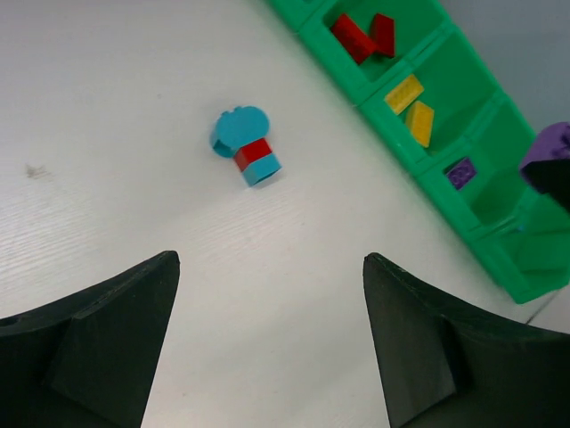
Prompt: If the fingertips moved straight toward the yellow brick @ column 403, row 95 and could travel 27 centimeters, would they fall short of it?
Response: Yes

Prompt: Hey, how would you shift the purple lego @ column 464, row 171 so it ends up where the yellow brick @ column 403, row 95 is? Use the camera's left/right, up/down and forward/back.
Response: 9.1 centimeters to the left, 10.7 centimeters up, 0.6 centimeters back

